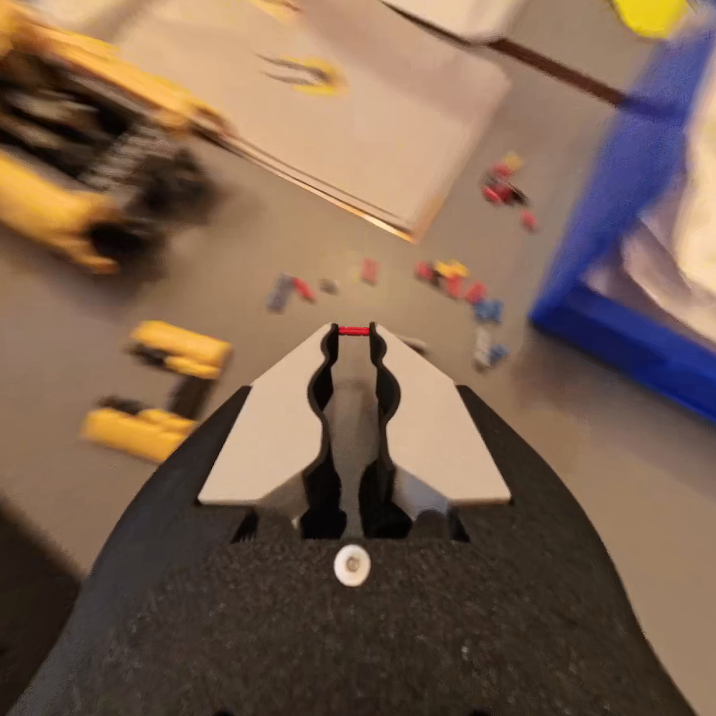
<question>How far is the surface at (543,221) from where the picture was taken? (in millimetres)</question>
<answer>I'd estimate 218 millimetres.</answer>
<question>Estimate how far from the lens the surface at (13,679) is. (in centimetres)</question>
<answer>The surface at (13,679) sits about 11.9 centimetres away.</answer>
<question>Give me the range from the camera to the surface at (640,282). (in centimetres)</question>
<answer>Its depth is about 14.4 centimetres.</answer>
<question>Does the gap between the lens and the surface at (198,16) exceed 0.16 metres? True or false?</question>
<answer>True</answer>
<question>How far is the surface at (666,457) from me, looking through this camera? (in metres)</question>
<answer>Roughly 0.177 metres.</answer>
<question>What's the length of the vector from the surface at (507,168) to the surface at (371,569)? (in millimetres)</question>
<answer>About 272 millimetres apart.</answer>
